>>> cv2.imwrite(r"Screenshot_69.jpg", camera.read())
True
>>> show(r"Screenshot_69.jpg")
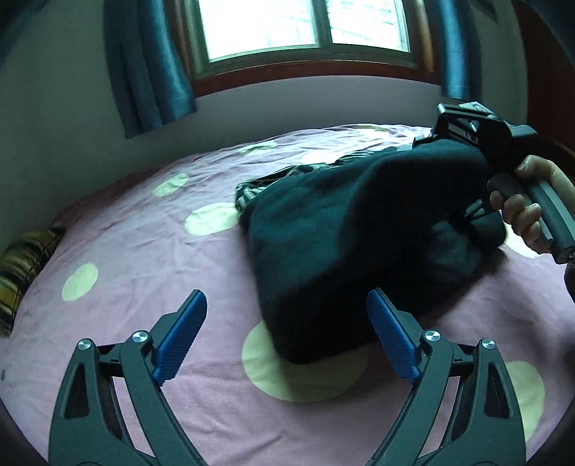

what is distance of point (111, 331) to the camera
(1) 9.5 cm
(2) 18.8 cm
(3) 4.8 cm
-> (2)
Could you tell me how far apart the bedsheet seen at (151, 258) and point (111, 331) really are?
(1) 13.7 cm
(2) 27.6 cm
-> (1)
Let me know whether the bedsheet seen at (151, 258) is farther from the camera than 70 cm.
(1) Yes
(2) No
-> (2)
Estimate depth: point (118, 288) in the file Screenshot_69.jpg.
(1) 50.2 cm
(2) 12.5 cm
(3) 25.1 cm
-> (3)
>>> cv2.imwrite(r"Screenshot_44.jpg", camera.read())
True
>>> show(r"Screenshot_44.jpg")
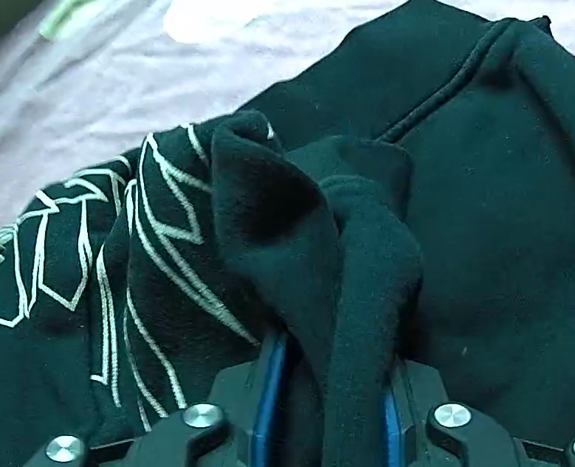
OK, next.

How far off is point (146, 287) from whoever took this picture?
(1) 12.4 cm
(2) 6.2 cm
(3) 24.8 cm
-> (1)
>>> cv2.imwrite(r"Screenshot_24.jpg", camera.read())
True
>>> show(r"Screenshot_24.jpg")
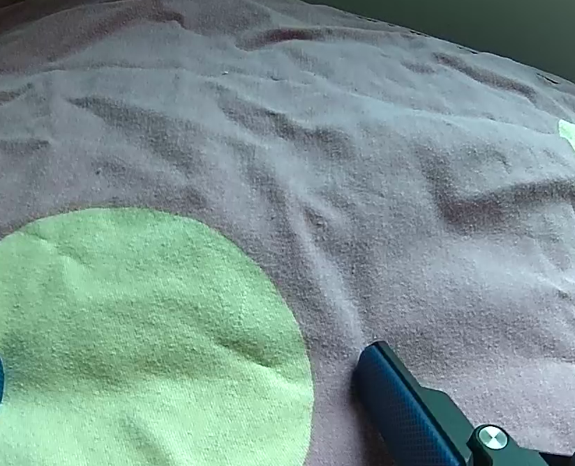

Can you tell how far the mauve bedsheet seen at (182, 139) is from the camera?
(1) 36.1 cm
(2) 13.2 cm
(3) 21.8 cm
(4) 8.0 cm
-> (2)
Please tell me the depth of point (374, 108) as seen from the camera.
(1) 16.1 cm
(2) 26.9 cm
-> (1)
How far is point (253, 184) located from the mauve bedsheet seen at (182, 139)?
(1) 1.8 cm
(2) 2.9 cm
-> (2)
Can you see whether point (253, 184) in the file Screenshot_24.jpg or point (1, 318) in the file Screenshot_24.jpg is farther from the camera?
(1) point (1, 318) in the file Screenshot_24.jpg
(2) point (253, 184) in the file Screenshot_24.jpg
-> (2)
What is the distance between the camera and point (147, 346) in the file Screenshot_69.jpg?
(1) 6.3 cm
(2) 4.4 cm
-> (1)
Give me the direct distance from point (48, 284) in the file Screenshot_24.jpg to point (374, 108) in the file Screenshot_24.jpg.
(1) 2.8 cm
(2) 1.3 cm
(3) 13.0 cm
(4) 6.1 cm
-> (3)
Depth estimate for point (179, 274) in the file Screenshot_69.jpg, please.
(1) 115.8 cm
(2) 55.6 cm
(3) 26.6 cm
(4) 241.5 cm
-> (3)
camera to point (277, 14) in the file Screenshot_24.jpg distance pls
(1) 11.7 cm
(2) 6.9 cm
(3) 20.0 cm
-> (3)
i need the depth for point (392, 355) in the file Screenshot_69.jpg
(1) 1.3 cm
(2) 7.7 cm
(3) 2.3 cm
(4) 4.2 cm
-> (2)
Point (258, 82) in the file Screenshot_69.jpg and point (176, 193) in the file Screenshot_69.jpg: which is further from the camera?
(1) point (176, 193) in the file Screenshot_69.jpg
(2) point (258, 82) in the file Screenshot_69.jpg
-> (2)
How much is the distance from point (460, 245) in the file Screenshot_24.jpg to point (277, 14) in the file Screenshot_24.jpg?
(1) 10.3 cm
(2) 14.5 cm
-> (2)
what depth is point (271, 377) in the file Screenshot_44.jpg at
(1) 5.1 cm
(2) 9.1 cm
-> (2)
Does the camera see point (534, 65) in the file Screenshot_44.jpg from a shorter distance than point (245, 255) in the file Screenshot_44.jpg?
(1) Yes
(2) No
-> (2)
